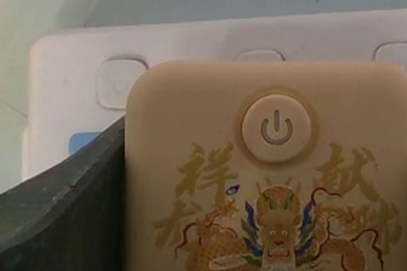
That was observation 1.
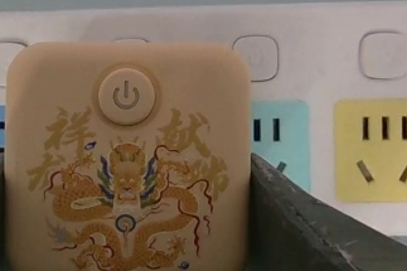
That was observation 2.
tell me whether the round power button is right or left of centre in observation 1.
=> Right
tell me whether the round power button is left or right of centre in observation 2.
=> Left
